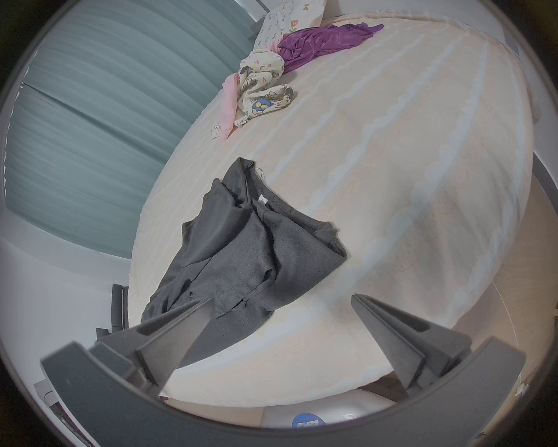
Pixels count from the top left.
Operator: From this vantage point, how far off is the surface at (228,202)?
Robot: approximately 19.5 centimeters
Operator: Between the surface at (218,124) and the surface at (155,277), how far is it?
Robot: approximately 48.9 centimeters
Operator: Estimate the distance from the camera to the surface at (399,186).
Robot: approximately 10.3 centimeters
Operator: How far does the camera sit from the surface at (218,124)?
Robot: approximately 36.4 centimeters
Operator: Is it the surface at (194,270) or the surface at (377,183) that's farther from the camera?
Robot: the surface at (194,270)
